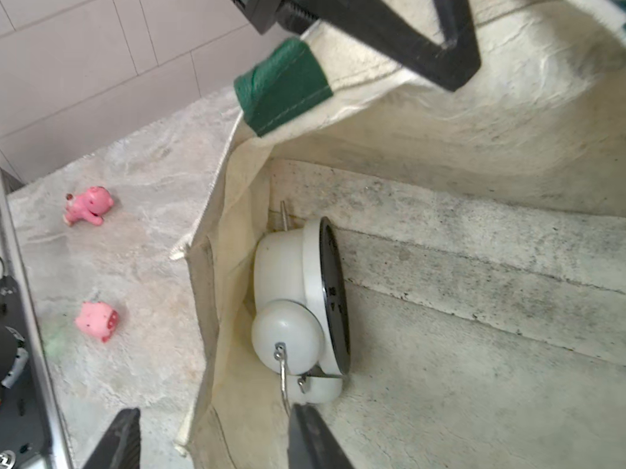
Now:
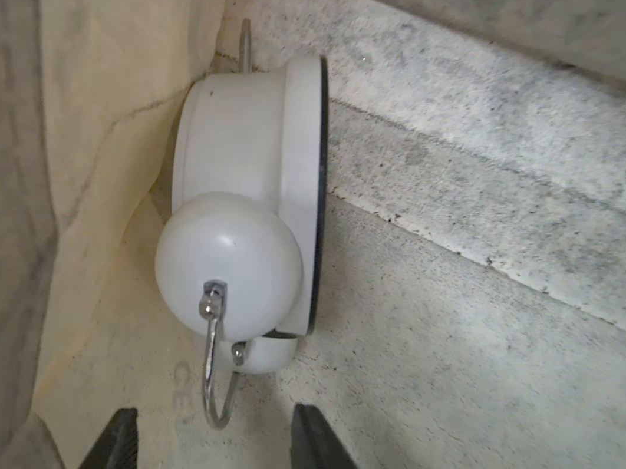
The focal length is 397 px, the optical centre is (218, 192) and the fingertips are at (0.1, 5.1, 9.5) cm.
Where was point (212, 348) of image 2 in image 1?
[283, 379]
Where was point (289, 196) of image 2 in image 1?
[310, 297]
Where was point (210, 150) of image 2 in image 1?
[269, 278]
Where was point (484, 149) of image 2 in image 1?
[443, 246]
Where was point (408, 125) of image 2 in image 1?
[393, 238]
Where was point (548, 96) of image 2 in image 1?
[472, 210]
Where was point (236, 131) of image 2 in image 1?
[281, 266]
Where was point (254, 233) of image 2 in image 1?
[295, 317]
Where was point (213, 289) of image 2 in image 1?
[279, 346]
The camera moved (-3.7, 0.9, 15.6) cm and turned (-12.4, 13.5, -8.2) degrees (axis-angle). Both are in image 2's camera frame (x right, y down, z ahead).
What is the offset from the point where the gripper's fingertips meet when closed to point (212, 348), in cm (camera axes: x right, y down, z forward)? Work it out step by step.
Same point in image 1: (283, 379)
Lens distortion: small, but non-square pixels can throw off triangulation
Depth by eye: about 14.3 cm
Right of the camera: about -0.2 cm
Down from the camera: about 5.2 cm
From the fingertips = (right, down, depth) - fingertips = (-0.2, 5.2, 14.3) - (0.1, 5.1, 9.5) = (-0.3, 0.1, 4.8) cm
Is that point where the fingertips would close? no
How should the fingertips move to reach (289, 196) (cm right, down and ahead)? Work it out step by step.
Same point in image 1: (310, 297)
Lens distortion: small
Corrected for the turn = (310, 297) rotated by (12.4, -13.5, 8.2) degrees = (204, 212)
Disparity in x = 204 - 289 = -85 px
Pixels from centre = 204 - 218 = -14 px
Depth = (focal length * move right - pixels from centre * move ahead) / disparity = (397 * (-3.7) - (-14) * 15.6) / (-85) = (-1468.9 - (-218.4)) / (-85) = -1250.5 / (-85) = 14.7 cm
Right of the camera = (x - centre x) * depth / focal length = (289 - 218) * 14.7 / 397 = 2.6 cm
Down from the camera = (y - centre y) * depth / focal length = (196 - 192) * 14.7 / 397 = 0.1 cm
From the fingertips = (right, down, depth) - fingertips = (2.6, 0.1, 14.7) - (0.1, 5.1, 9.5) = (2.5, -5.0, 5.2) cm
Is that point where the fingertips would close? no
